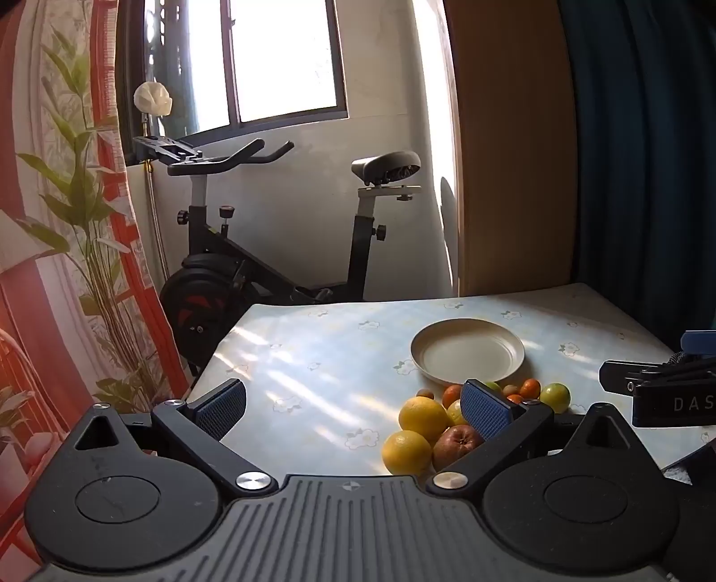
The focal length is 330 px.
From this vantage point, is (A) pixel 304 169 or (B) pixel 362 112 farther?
(A) pixel 304 169

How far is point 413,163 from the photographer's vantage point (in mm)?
899

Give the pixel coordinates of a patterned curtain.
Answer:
(58,268)

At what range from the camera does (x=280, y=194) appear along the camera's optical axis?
1298 mm

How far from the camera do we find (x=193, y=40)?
42.59 inches

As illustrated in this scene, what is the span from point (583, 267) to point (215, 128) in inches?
60.12

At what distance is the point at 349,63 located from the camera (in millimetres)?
1058

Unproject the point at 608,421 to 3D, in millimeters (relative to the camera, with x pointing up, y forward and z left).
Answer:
(-34, 71, -73)

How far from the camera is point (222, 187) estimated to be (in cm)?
128.6

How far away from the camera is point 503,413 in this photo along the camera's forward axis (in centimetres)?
10.1

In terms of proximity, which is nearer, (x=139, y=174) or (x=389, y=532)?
(x=389, y=532)

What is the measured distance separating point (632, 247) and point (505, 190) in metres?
0.35

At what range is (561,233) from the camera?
0.72 meters

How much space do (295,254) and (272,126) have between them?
0.57 meters

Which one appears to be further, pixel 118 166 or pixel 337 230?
pixel 337 230

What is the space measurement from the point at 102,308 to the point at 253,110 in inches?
42.98

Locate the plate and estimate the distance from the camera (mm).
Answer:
[467, 350], 563 mm

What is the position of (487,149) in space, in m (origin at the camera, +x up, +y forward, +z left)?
(0.340, 0.647, -0.297)

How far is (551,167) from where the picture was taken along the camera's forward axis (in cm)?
65.1
